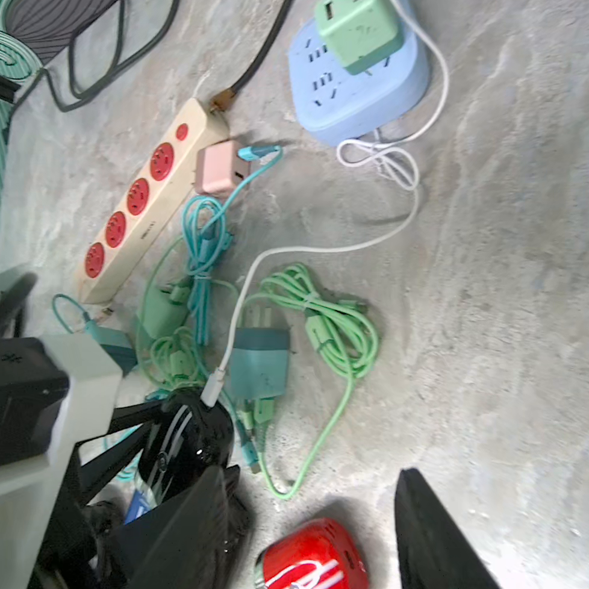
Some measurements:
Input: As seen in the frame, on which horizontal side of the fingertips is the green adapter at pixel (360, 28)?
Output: Right
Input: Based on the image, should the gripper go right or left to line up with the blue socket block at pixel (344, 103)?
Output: Right
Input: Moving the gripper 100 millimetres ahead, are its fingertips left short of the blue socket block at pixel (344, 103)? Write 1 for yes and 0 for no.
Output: 1
